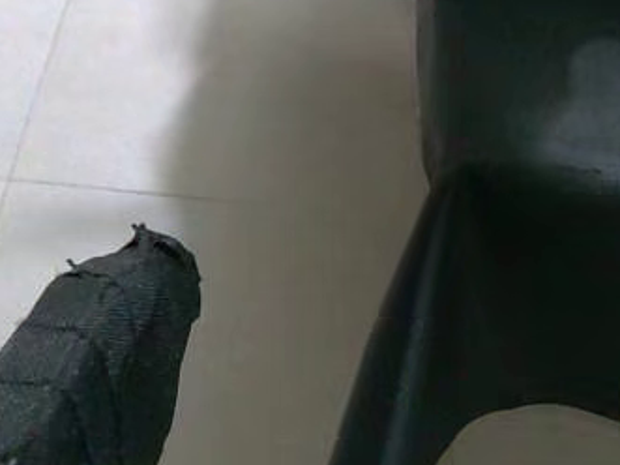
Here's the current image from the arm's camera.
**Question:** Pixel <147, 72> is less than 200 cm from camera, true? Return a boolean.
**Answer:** true

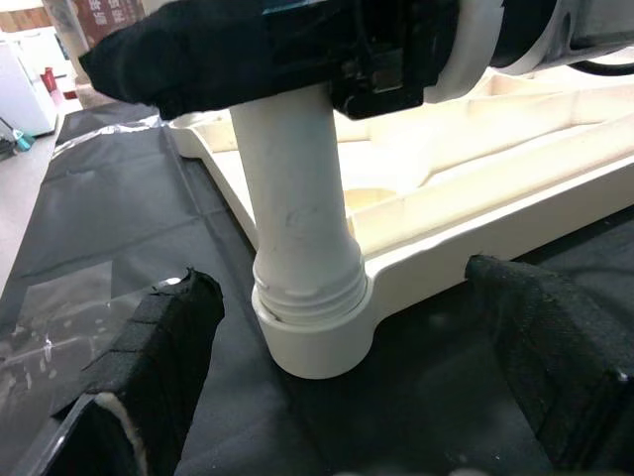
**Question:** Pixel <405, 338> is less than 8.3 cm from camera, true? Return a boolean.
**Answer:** false

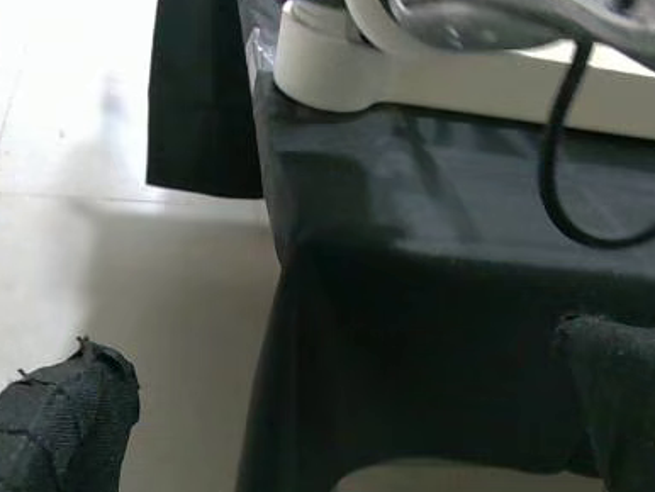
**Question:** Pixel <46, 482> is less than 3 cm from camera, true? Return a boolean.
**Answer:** false

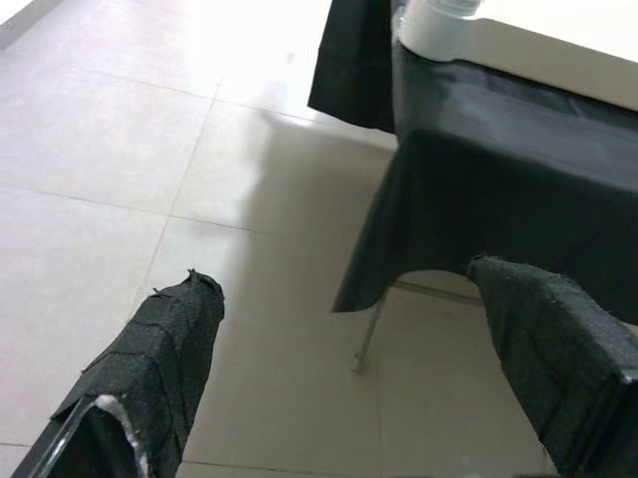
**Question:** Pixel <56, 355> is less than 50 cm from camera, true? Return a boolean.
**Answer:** false

